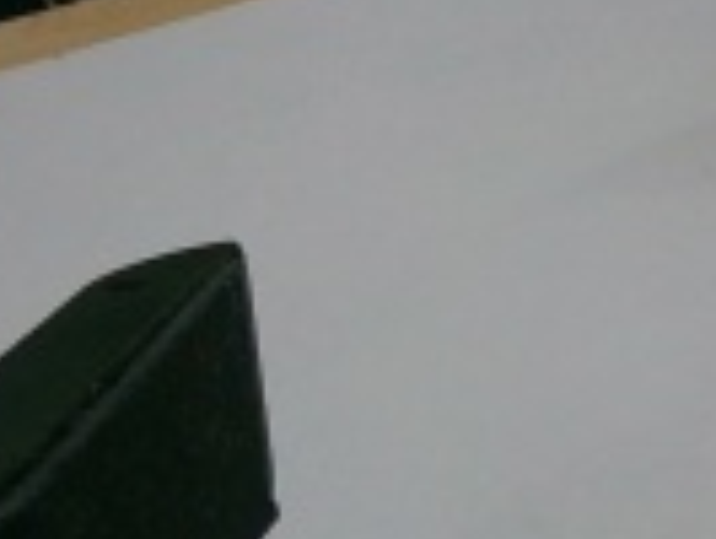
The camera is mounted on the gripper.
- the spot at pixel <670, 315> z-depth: 10.6 inches
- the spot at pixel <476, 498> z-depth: 9.2 inches
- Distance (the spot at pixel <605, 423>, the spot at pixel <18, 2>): 70.4 inches
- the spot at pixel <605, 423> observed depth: 9.6 inches
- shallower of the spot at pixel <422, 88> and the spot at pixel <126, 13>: the spot at pixel <422, 88>
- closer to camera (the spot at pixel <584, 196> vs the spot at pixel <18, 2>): the spot at pixel <584, 196>
